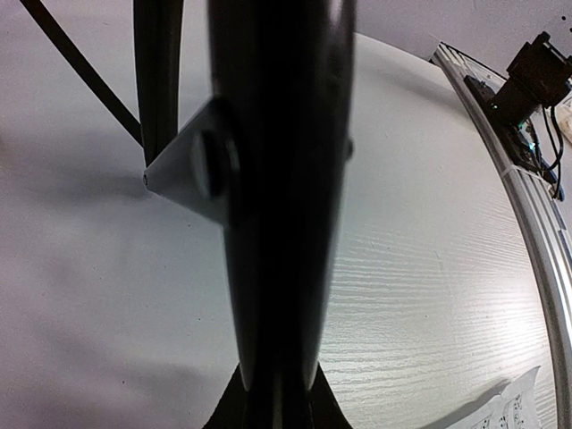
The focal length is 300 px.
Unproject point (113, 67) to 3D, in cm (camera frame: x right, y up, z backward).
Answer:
(-15.7, 13.7, -24.3)

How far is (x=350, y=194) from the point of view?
223 millimetres

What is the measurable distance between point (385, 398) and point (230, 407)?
0.430 feet

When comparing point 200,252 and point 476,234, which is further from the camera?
point 476,234

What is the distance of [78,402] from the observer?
4.28 inches

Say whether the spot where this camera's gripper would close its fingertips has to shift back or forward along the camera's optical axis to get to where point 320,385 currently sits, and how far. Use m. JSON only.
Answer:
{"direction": "back", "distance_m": 0.026}

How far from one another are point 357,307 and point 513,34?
0.620 meters

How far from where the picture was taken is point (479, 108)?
1.223 ft

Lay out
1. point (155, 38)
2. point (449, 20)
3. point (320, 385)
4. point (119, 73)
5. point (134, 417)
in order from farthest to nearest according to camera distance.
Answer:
point (449, 20) → point (119, 73) → point (134, 417) → point (155, 38) → point (320, 385)

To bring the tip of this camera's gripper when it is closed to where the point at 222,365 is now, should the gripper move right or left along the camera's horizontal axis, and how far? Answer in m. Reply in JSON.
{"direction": "left", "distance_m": 0.028}

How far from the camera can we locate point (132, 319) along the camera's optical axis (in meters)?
0.141

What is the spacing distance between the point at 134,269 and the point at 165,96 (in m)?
0.095

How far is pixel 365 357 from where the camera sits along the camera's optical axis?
159 millimetres

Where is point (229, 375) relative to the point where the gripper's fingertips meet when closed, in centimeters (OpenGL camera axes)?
(-2.4, -3.2, -4.5)

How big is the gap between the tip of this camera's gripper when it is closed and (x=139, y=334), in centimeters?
8.4

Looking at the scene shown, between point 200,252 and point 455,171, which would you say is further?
point 455,171

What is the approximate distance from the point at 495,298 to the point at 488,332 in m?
0.036

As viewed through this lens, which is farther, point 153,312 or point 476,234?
point 476,234

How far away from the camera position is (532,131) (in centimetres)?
35.9

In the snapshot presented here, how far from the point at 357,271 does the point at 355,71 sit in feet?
0.838

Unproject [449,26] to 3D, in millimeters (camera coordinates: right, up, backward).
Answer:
(310, 331, -421)

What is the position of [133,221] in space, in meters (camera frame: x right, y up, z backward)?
(-0.087, -0.007, -0.170)

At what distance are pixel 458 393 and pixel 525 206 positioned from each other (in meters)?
0.248

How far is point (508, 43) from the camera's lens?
16.53 inches

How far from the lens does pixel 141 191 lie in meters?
0.182

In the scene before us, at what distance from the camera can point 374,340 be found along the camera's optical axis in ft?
0.544

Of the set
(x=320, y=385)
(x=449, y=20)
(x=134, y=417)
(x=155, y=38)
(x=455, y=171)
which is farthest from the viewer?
(x=449, y=20)
